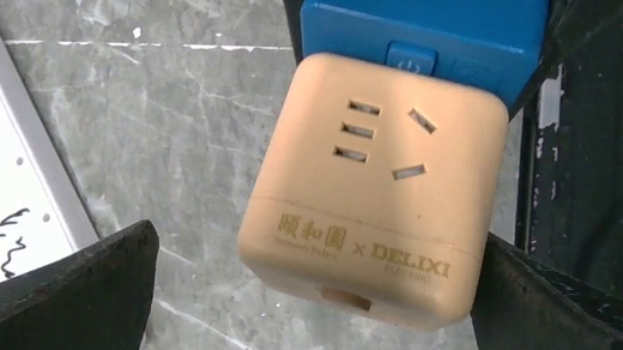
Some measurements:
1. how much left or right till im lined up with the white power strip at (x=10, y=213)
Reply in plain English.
From here, 19.3 centimeters left.
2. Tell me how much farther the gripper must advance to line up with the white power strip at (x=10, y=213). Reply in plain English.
Close to 9.8 centimeters.
